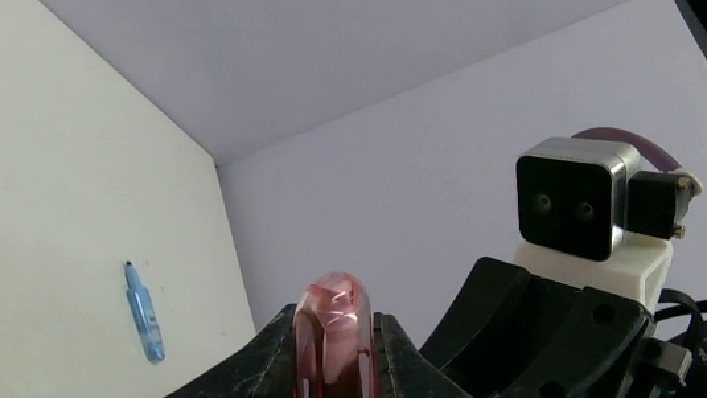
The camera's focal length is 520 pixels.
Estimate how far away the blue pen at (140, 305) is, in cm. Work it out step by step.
Physical size ≈ 11.4 cm
Endpoints: (127, 262), (159, 362)
Size in the image = sqrt((159 - 127)^2 + (362 - 262)^2) = 105 px
Depth = focal length * physical size / size in the image = 520 * 11.4 / 105 = 56.5 cm
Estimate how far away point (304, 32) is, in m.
0.745
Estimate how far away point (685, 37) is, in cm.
86.4
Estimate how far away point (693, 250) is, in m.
0.776
